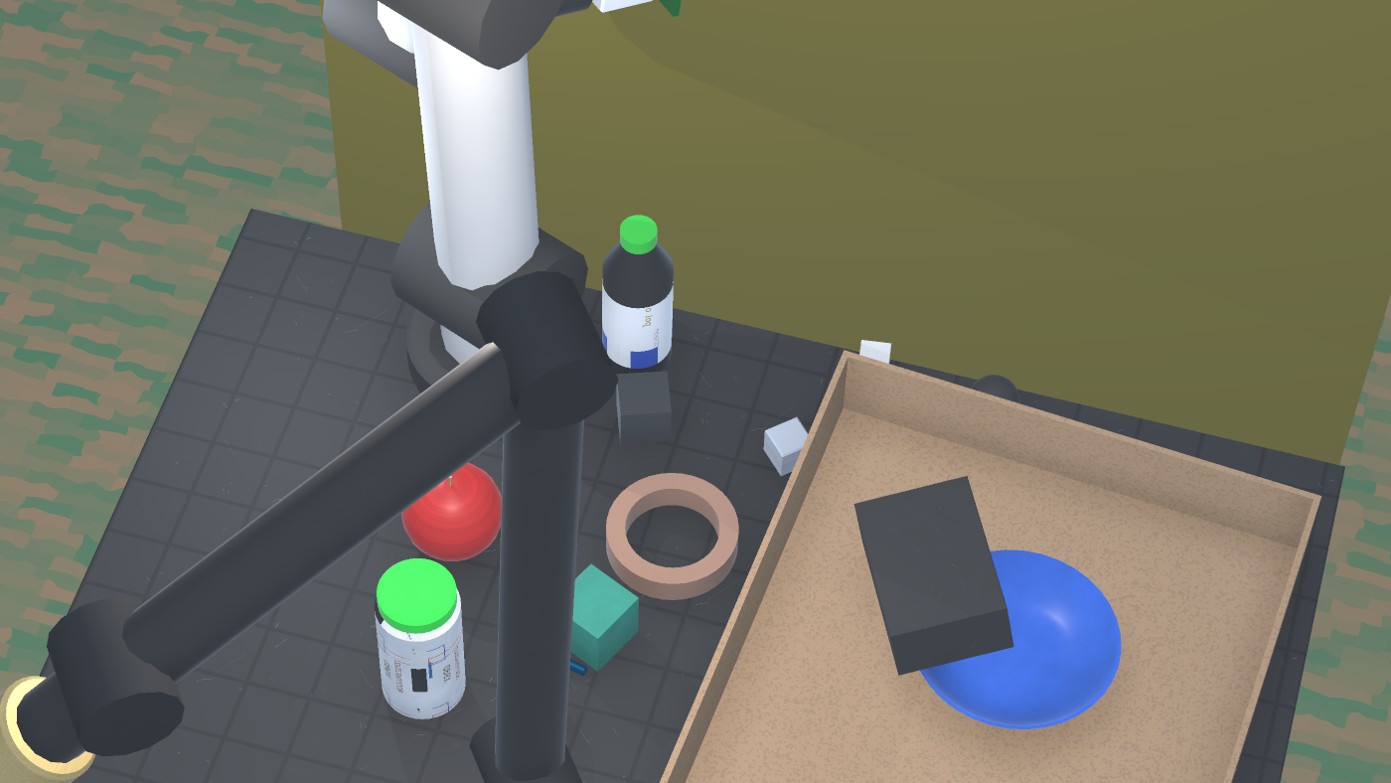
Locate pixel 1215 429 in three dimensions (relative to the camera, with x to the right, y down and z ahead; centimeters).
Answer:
(48.3, 3.6, 326.2)

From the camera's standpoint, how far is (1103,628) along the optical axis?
2.76 meters

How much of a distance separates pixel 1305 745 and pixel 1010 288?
2.061ft

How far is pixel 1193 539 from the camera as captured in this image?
2.84m

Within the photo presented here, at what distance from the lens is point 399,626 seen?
2.62 metres

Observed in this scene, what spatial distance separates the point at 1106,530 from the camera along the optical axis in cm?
284.4

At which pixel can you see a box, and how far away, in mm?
[934, 575], 2706 mm

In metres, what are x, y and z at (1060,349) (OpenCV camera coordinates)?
(0.336, -0.039, 3.229)

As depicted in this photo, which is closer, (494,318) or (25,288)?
(494,318)

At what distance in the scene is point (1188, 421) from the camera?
3.26m

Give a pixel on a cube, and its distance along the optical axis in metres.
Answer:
(644, 407), 2.858 metres

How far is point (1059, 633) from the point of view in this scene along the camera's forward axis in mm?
2780

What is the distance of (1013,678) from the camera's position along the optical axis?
2756mm

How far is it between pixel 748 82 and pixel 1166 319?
440 mm

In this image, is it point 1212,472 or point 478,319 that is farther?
point 1212,472

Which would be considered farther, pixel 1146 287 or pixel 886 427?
pixel 1146 287

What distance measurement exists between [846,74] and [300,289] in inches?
19.70

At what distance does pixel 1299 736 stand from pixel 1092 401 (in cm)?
45.7

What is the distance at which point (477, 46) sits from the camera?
2483mm
